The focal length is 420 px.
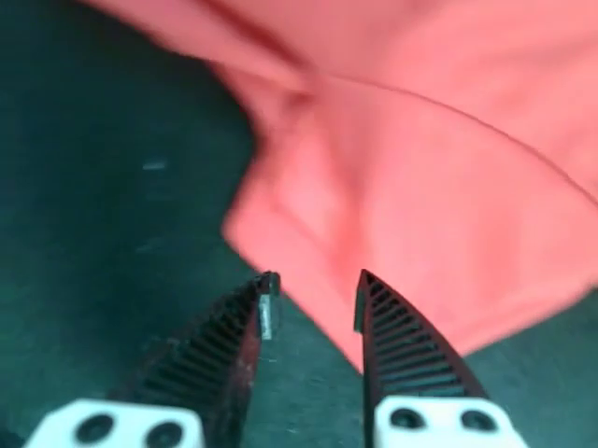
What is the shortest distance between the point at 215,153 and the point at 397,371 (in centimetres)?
10.1

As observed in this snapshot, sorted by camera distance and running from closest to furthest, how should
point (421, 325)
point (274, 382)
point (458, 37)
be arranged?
point (421, 325)
point (458, 37)
point (274, 382)

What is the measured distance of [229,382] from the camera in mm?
88

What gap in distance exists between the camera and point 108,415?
7.5 centimetres

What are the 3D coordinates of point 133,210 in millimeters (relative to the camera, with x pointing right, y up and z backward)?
(-68, 5, -164)

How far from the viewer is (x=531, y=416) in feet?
0.672

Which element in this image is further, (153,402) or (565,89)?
(565,89)

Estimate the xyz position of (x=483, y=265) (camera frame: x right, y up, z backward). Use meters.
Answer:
(0.070, -0.017, -0.172)

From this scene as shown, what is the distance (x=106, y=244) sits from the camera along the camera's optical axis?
0.558 feet

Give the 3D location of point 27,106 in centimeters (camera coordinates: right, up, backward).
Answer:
(-9.9, 4.1, -14.8)

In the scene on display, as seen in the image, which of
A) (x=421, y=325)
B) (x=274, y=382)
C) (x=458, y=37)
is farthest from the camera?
(x=274, y=382)

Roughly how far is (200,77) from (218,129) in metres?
0.018

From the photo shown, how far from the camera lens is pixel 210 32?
0.448ft

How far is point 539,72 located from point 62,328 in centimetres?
21.6

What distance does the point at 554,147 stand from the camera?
0.498 feet

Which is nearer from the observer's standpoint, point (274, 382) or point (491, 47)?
point (491, 47)

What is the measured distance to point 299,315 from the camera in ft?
0.602

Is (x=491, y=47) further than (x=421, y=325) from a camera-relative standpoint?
Yes

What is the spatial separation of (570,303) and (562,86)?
9.1 centimetres

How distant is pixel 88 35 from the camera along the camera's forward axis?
0.454 feet

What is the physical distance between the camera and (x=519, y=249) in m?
0.168

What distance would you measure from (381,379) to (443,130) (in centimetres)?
9.8

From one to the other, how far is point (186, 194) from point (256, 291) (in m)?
0.059
